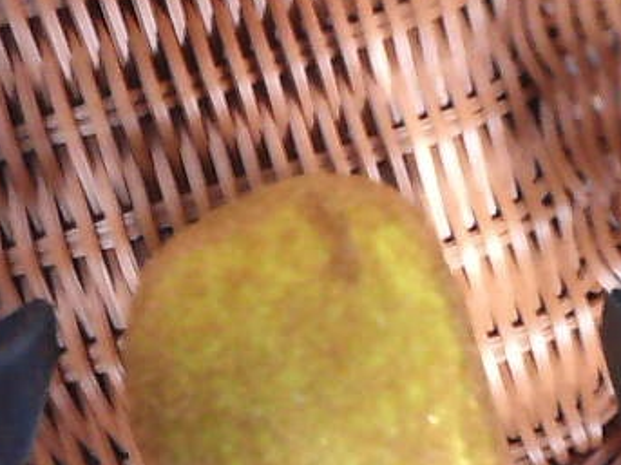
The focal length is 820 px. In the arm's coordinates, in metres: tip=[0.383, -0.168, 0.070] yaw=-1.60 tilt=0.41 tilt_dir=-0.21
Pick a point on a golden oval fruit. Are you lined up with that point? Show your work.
Golden oval fruit: at (315, 380)
Where the gripper would land: (338, 318)
Gap right in the image ≈ -0.005 m
Gap up in the image ≈ -0.006 m
Image right, in the arm's axes = (cos(yaw), sin(yaw)) = (cos(-1.60), sin(-1.60)) = (-0.029, -1.000)
Image up, in the arm's axes = (-sin(yaw), cos(yaw)) = (1.000, -0.029)
Move = gap right × image right + gap up × image up = -0.005 × (-0.029, -1.000) + (-0.006) × (1.000, -0.029) = (-0.006, 0.005) m
New position = tip + move = (0.383, -0.168) + (-0.006, 0.005) = (0.377, -0.163) m
Distance to move = √((-0.006)² + 0.005²) = 0.008 m
Lined up (within 0.02 m)? 0.008 < 0.02, so yes
